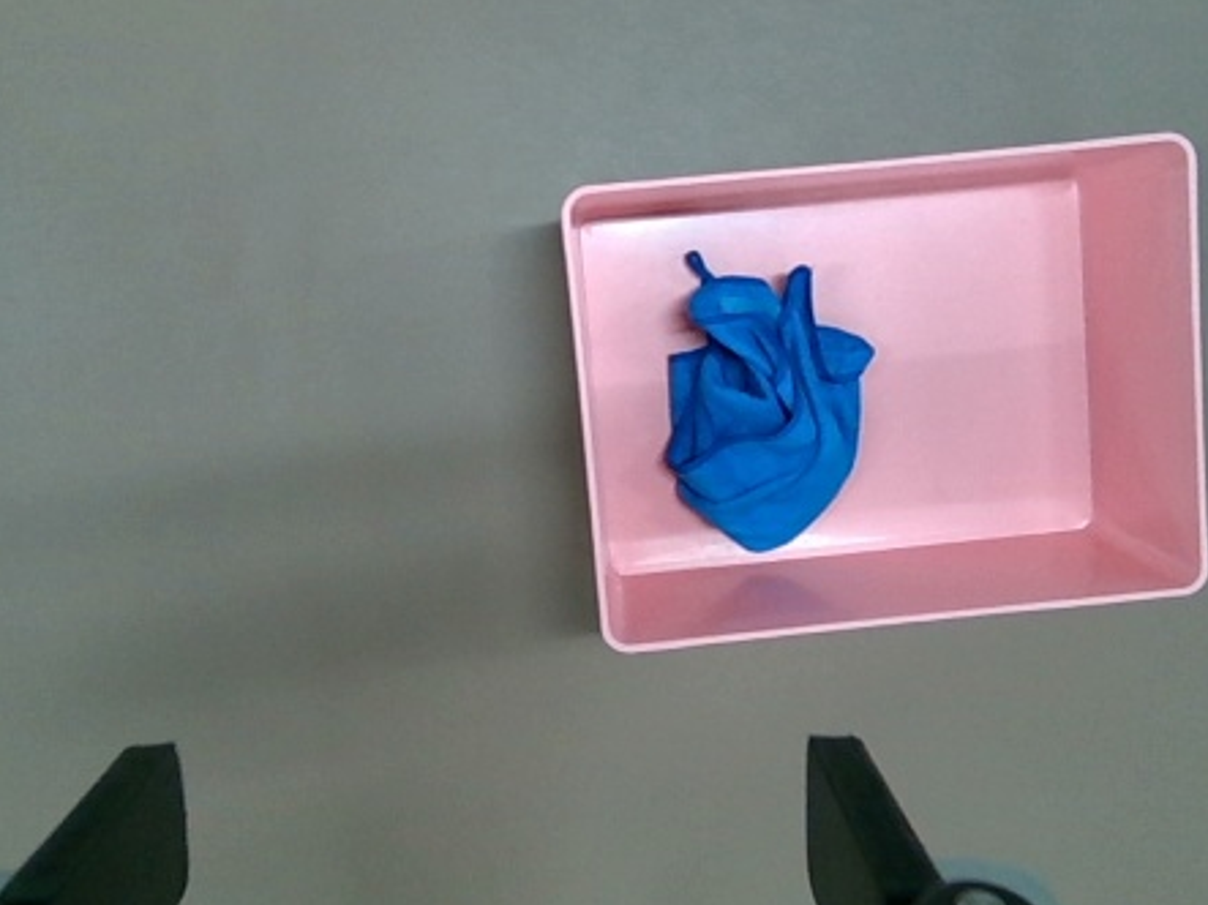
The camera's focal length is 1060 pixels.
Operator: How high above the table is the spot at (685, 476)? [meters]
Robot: ~0.022 m
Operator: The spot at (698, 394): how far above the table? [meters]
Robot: ~0.025 m
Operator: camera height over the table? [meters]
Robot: ~0.628 m
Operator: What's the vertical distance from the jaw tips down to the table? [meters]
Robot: ~0.471 m
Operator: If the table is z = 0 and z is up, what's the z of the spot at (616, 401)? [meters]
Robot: ~0.000 m
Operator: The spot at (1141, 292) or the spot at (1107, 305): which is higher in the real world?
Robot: The spot at (1141, 292)
